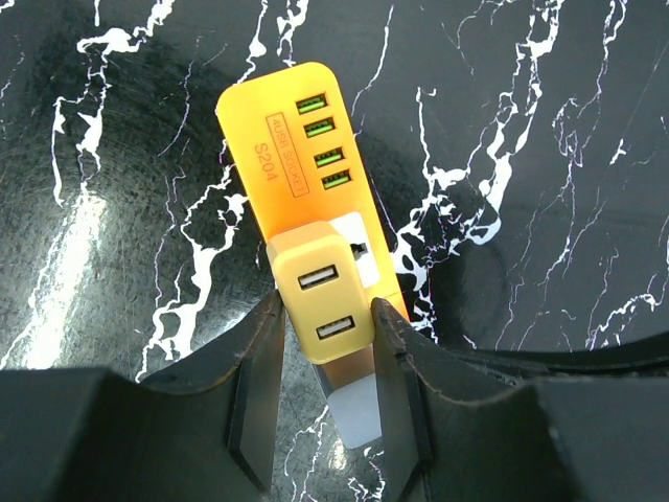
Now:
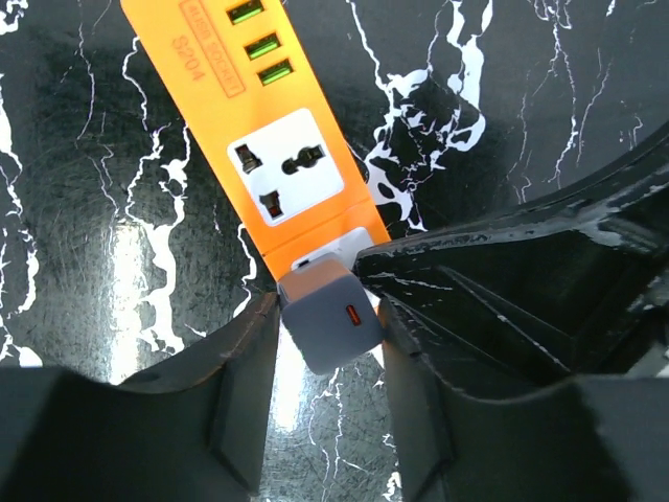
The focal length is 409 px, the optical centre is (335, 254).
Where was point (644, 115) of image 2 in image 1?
[621, 249]
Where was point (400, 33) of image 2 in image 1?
[452, 137]
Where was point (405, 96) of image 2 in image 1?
[442, 188]
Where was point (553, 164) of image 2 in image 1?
[545, 272]
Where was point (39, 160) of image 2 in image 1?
[117, 165]
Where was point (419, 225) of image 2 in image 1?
[427, 298]
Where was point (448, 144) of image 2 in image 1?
[467, 236]
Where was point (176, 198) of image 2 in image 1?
[228, 227]
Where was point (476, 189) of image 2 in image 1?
[480, 278]
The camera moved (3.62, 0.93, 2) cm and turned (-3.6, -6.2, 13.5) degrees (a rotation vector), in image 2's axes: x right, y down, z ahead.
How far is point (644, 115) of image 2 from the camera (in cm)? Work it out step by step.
In image 1: (621, 249)
Lens distortion: small
Corrected for the turn = (621, 249) rotated by (3.6, 6.2, -13.5) degrees = (682, 143)
Shift in x = 682 - 644 = 38 px
Pixels from centre = 682 - 335 = 347 px
Depth = (focal length · move right - pixels from centre · move ahead) / shift = (409 · 3.62 - 347 · 2) / 38 = (1480.58 - 694) / 38 = 786.58 / 38 = 20.7 cm
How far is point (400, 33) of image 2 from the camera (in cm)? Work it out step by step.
In image 1: (452, 137)
Lens distortion: small
Corrected for the turn = (452, 137) rotated by (3.6, 6.2, -13.5) degrees = (468, 73)
Shift in x = 468 - 400 = 68 px
Pixels from centre = 468 - 335 = 133 px
Depth = (focal length · move right - pixels from centre · move ahead) / shift = (409 · 3.62 - 133 · 2) / 68 = (1480.58 - 266) / 68 = 1214.58 / 68 = 17.9 cm
